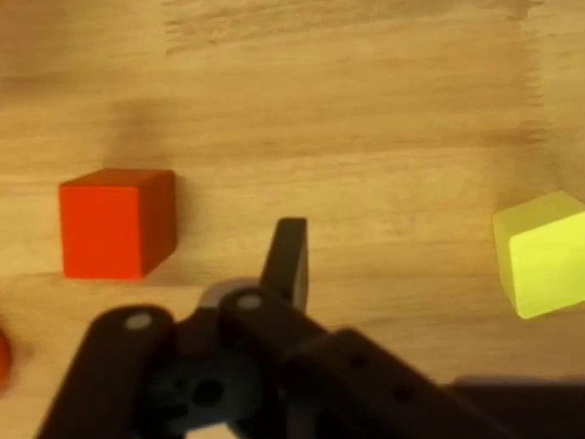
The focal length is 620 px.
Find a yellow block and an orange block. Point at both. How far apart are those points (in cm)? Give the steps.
Yellow block: pixel (547, 228), depth ≈ 19.4 cm
Orange block: pixel (118, 203), depth ≈ 20.4 cm
Gap across the image ≈ 13.8 cm
Depth gap = 20.4 − 19.4 = 1.0 cm
Straight-line distance = √(gap across the image² + depth gap²) = √(13.8² + 1.0²) = 13.8 cm
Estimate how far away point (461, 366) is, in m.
0.241
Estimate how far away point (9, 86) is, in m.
0.233
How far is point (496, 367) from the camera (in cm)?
24.1
